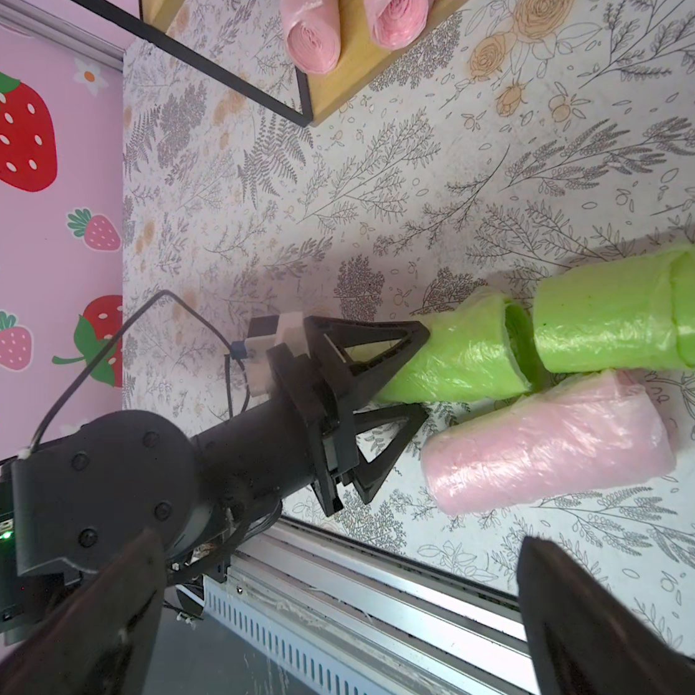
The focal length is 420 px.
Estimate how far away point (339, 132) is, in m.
0.41
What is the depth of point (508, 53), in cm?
29.8
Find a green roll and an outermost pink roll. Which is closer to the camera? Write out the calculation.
Green roll: pixel (478, 360), depth ≈ 25.4 cm
Outermost pink roll: pixel (578, 438), depth ≈ 22.0 cm
Compare the depths: 22.0 < 25.4
Answer: outermost pink roll
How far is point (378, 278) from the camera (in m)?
0.37
